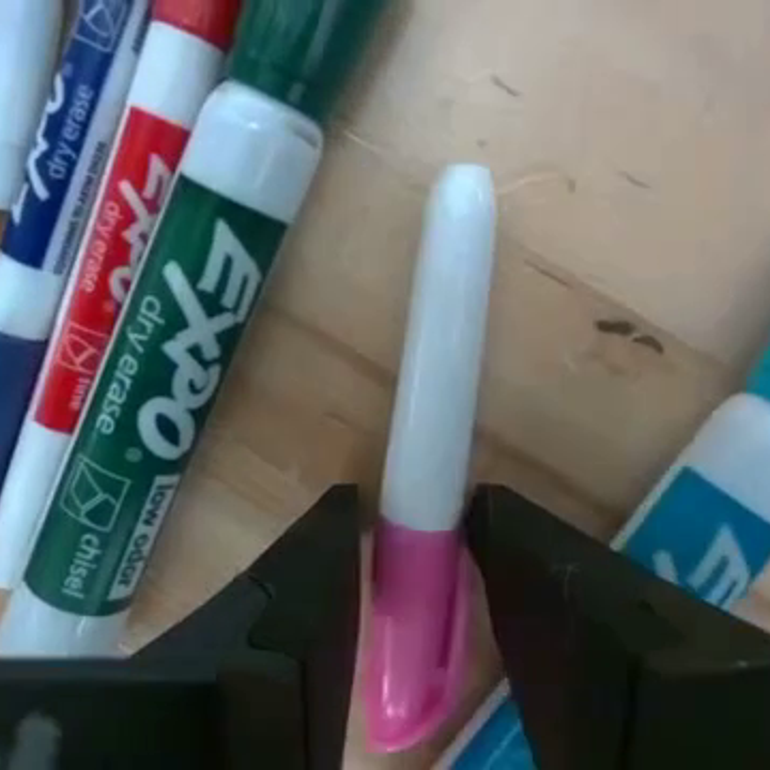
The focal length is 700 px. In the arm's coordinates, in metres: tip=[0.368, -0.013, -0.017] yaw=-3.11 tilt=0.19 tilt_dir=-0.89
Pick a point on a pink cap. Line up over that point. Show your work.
Pink cap: pixel (418, 621)
Going straight down, the gripper lands at: (423, 505)
Error right in the picture ≈ 0.000 m
Error up in the picture ≈ -0.013 m
Picture right, in the arm's axes = (cos(yaw), sin(yaw)) = (cos(-3.11), sin(-3.11)) = (-1.000, -0.032)
Picture up, in the arm's axes = (-sin(yaw), cos(yaw)) = (0.032, -1.000)
Move = error right * picture right + error up * picture up = 0.000 * (-1.000, -0.032) + (-0.013) * (0.032, -1.000) = (0.000, 0.013) m
New position = tip + move = (0.368, -0.013) + (0.000, 0.013) = (0.368, 0.000) m
Length of the move = sqrt(0.000^2 + 0.013^2) = 0.013 m
Lined up before the move (within 0.02 m)? 0.013 < 0.02, so yes
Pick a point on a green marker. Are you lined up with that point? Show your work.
Green marker: pixel (172, 386)
Going straight down, the gripper lands at: (423, 505)
Error right in the picture ≈ -0.033 m
Error up in the picture ≈ 0.021 m
Picture right, in the arm's axes = (cos(yaw), sin(yaw)) = (cos(-3.11), sin(-3.11)) = (-1.000, -0.032)
Picture up, in the arm's axes = (-sin(yaw), cos(yaw)) = (0.032, -1.000)
Move = error right * picture right + error up * picture up = -0.033 * (-1.000, -0.032) + 0.021 * (0.032, -1.000) = (0.034, -0.020) m
New position = tip + move = (0.368, -0.013) + (0.034, -0.020) = (0.402, -0.033) m
Length of the move = sqrt(0.034^2 + (-0.020)^2) = 0.039 m
Lined up (within 0.02 m)? 0.039 >= 0.02, so no
